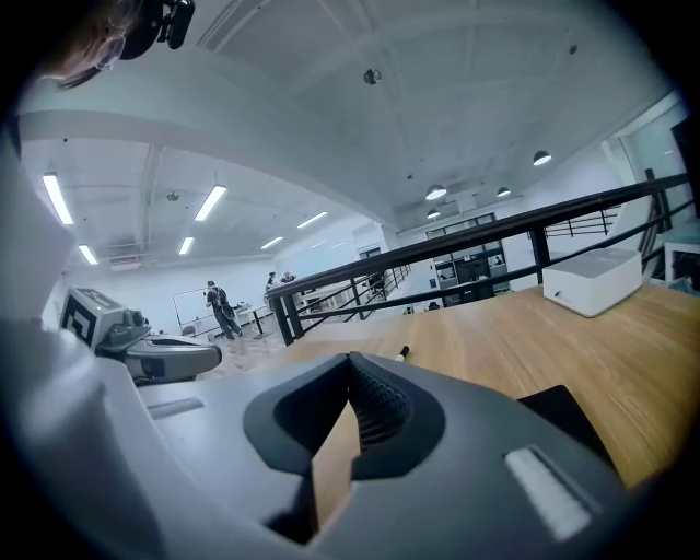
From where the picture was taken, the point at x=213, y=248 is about 4.68 meters away.
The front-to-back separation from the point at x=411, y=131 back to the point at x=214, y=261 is 2.03 meters.
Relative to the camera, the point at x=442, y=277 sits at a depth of 6.52 meters.
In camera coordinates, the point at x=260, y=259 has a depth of 6.08 meters.
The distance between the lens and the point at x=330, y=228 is 5.67 meters.
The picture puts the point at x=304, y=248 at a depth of 5.78 meters.
